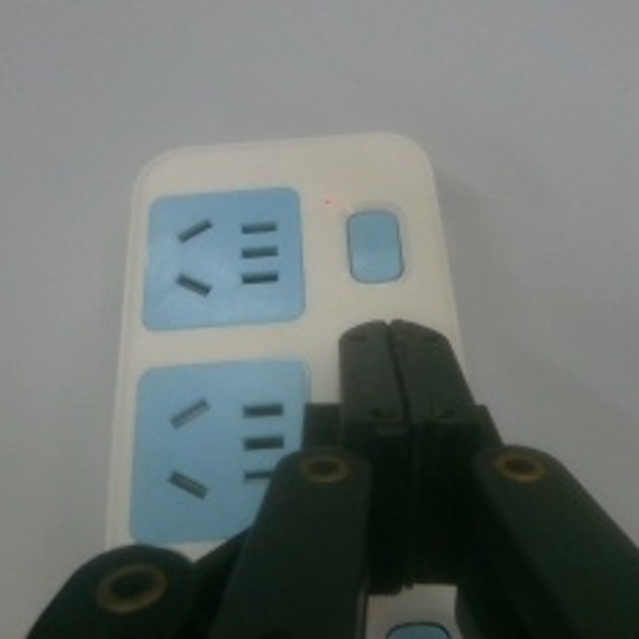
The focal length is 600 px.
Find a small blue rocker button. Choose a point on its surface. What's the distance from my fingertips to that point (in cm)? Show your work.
Where the fingertips would meet: at (381, 376), depth ≈ 11.2 cm
Small blue rocker button: at (370, 246), depth ≈ 13.2 cm
Forward = object depth − fingertip depth = 13.2 − 11.2 = 2.0 cm
Right of the fingertips ≈ -0.1 cm
Down from the fingertips ≈ -2.7 cm
Straight-line distance = √(forward² + right² + down²) = √(2.0² + (-0.1)² + (-2.7)²) = 3.4 cm
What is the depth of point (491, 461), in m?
0.07
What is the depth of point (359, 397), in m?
0.08
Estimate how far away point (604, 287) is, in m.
0.16
